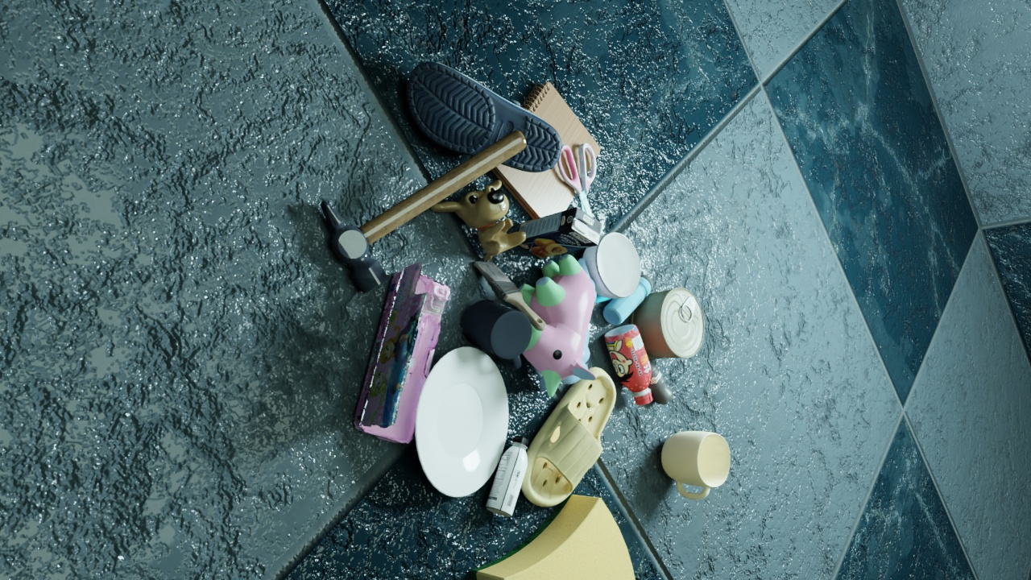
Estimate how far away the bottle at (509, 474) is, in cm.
109.5
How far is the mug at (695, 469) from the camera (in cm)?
132.7
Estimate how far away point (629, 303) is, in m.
1.300
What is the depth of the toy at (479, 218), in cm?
109.4
